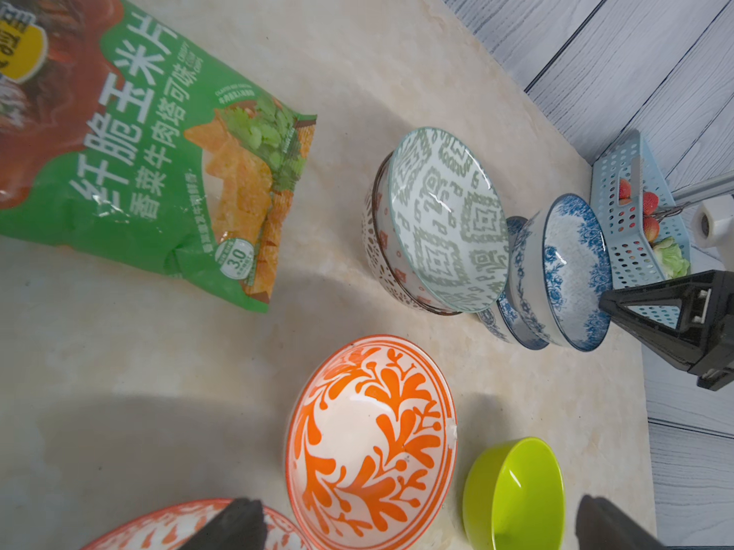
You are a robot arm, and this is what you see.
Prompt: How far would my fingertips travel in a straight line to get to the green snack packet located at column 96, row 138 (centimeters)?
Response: 17.9 cm.

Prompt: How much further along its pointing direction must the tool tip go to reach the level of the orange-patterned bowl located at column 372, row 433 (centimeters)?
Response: 10.9 cm.

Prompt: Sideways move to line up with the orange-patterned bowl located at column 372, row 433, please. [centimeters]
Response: Left by 2.3 cm.

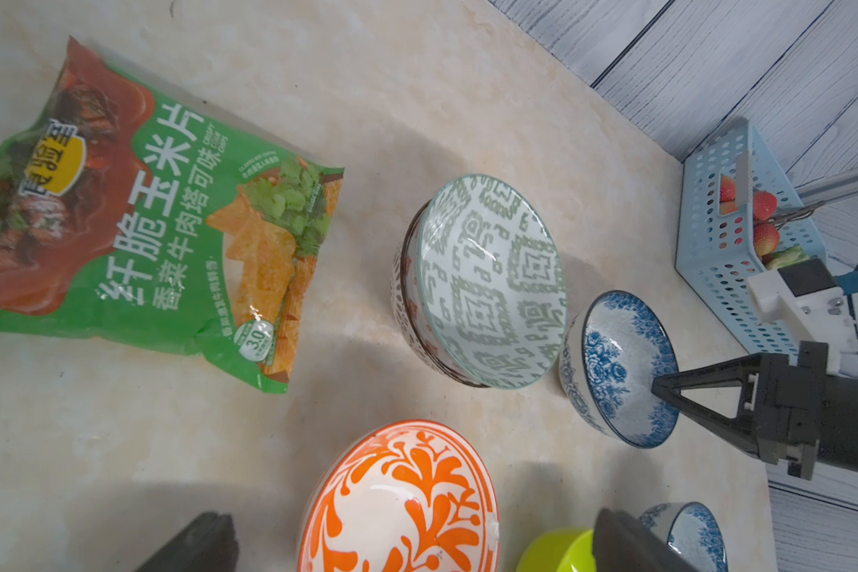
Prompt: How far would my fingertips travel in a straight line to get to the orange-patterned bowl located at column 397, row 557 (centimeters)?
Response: 15.8 cm.

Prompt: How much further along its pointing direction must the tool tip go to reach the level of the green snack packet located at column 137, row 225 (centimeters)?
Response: 9.5 cm.

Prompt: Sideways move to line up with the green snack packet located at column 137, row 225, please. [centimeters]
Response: Left by 11.0 cm.

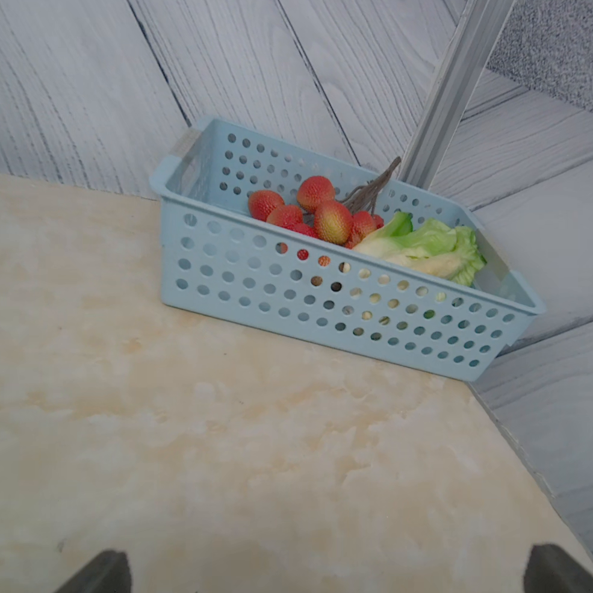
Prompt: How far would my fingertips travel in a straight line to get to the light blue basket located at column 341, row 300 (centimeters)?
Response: 19.8 cm.

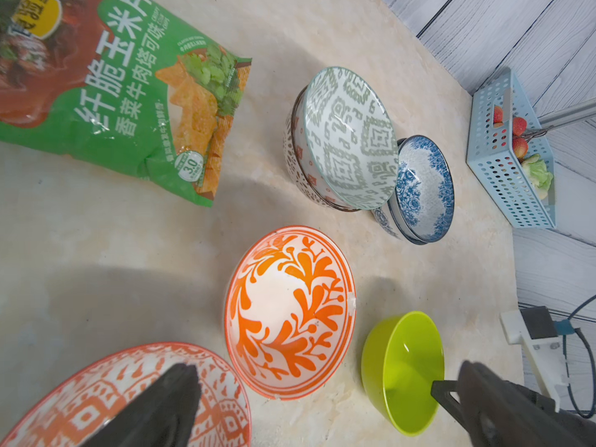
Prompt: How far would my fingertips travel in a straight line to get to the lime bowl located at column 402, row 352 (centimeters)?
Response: 27.4 cm.

